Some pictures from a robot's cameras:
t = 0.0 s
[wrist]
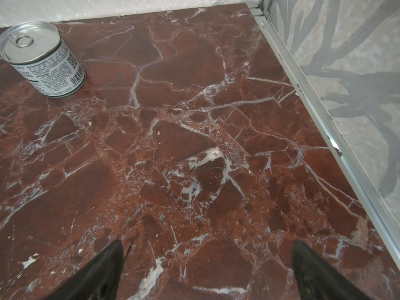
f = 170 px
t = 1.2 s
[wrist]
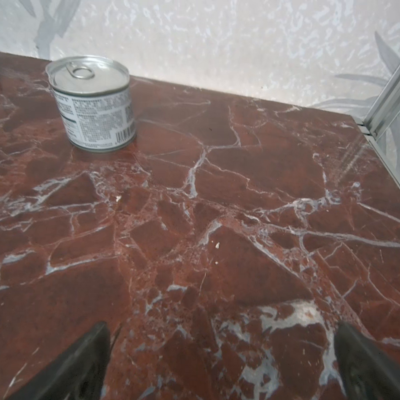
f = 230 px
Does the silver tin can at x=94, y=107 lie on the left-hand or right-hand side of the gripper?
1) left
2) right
1
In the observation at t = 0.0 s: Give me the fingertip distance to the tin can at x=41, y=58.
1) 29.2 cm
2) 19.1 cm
1
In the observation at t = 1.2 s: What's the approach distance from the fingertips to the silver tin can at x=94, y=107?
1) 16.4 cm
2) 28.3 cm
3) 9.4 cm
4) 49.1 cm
1
